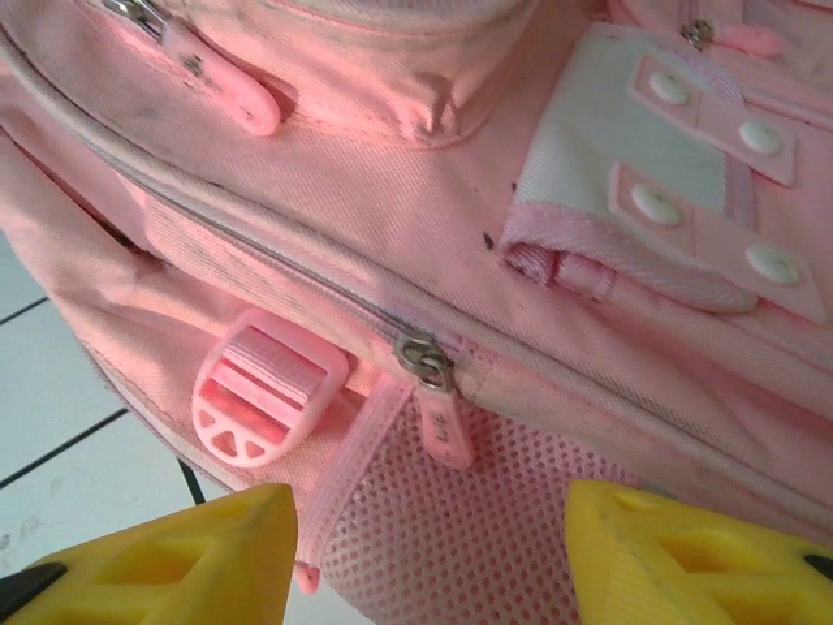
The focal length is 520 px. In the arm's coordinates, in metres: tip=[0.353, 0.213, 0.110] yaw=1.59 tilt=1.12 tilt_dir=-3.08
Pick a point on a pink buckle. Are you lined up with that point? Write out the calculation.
Pink buckle: at (267, 388)
Going straight down, the gripper lands at: (441, 554)
Offset right in the image ≈ -0.041 m
Offset up in the image ≈ 0.036 m
Image right, in the arm's axes = (cos(yaw), sin(yaw)) = (cos(1.59), sin(1.59)) = (-0.019, 1.000)
Image up, in the arm's axes = (-sin(yaw), cos(yaw)) = (-1.000, -0.019)
Move = offset right × image right + offset up × image up = -0.041 × (-0.019, 1.000) + 0.036 × (-1.000, -0.019) = (-0.035, -0.042) m
New position = tip + move = (0.353, 0.213) + (-0.035, -0.042) = (0.318, 0.171) m
Distance to move = √((-0.035)² + (-0.042)²) = 0.055 m
Lined up (within 0.02 m)? 0.055 ≥ 0.02, so no
